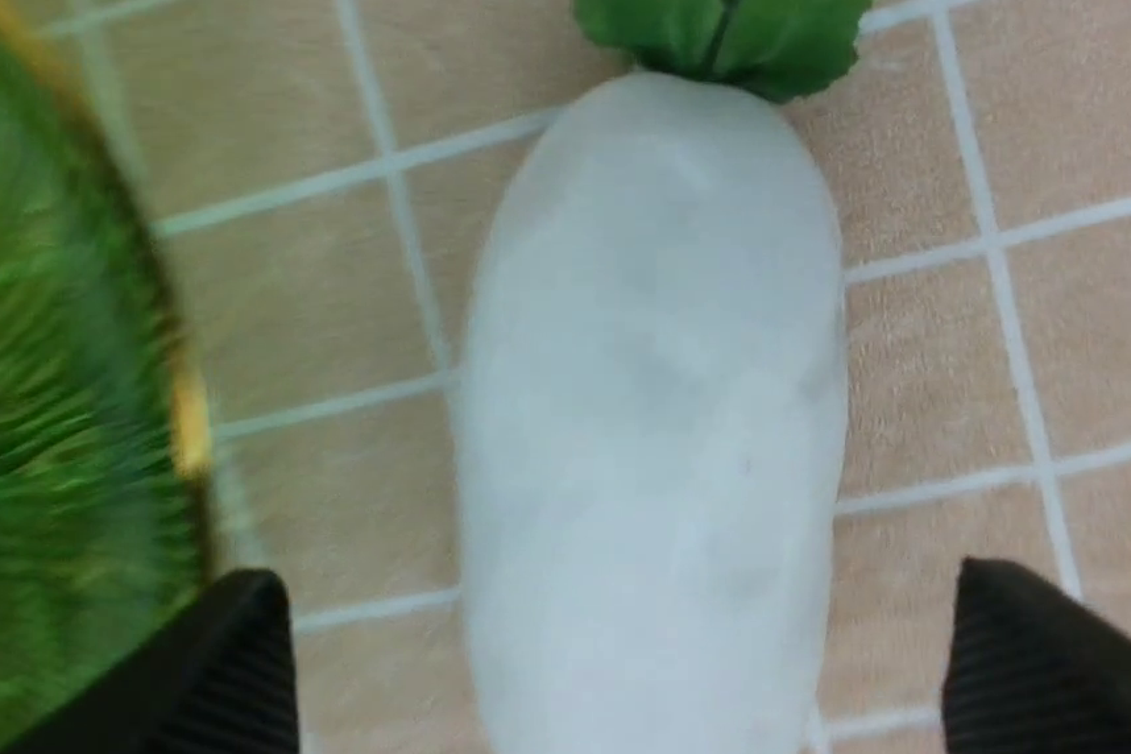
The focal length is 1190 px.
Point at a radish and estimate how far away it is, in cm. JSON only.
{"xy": [653, 382], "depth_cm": 14.5}
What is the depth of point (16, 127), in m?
0.19
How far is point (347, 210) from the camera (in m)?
0.20
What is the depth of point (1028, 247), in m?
0.18
